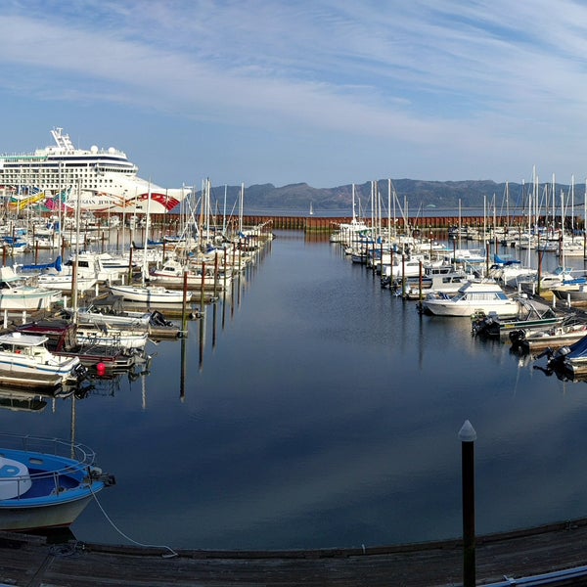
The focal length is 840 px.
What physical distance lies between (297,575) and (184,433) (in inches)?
336

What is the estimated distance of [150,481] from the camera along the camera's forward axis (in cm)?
1526

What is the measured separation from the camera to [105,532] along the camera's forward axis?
13.1 m

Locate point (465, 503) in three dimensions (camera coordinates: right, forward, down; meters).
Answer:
(1.95, 9.48, 2.38)

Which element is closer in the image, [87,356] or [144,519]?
[144,519]

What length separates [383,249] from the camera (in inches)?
2333

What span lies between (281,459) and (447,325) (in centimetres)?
1681

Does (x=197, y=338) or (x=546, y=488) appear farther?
(x=197, y=338)

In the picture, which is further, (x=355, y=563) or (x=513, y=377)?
(x=513, y=377)

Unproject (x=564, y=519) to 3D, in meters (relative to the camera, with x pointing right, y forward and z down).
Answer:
(4.45, 13.77, 3.71)

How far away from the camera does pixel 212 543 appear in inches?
504

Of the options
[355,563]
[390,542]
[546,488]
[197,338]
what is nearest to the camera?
[355,563]

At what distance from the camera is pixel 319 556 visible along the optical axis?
10.5m

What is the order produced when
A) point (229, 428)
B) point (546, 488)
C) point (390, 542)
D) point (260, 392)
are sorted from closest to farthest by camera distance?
point (390, 542) < point (546, 488) < point (229, 428) < point (260, 392)

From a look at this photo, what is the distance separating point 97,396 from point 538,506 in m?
11.2

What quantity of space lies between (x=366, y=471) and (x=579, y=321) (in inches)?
556

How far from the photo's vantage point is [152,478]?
1542 cm

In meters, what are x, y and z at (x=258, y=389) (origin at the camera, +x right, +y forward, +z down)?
(-0.93, 22.45, 2.59)

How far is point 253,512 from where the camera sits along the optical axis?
14.1m

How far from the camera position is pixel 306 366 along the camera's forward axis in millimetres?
25578

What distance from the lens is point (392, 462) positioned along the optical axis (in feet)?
54.4

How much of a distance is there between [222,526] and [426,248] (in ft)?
162

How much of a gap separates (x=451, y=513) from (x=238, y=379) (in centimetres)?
1059
